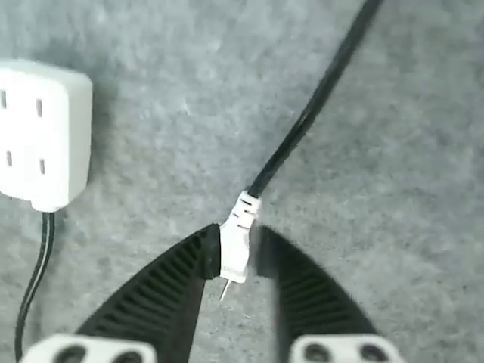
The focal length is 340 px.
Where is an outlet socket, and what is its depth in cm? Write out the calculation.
Location: (42, 135)
Endpoints: (46, 64), (46, 212)
Apparent size = 212 − 64 = 148 px
True size ≈ 5.7 cm
Distance = focal length × true size / apparent size = 340 × 5.7 / 148 = 13.1 cm
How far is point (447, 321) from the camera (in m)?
0.18
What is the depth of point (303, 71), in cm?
13.4
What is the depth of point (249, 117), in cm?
14.1
